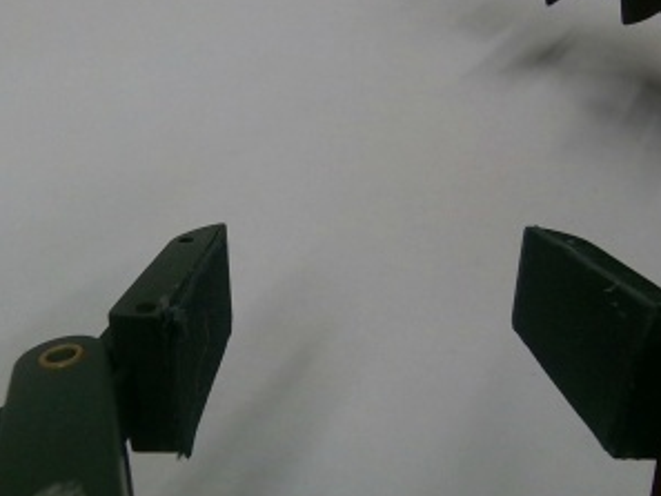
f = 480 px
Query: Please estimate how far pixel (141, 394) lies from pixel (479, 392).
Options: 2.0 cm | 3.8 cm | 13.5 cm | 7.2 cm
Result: 13.5 cm
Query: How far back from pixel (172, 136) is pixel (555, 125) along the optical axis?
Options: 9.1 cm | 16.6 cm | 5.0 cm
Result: 9.1 cm
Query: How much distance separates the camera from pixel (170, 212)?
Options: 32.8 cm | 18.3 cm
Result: 18.3 cm
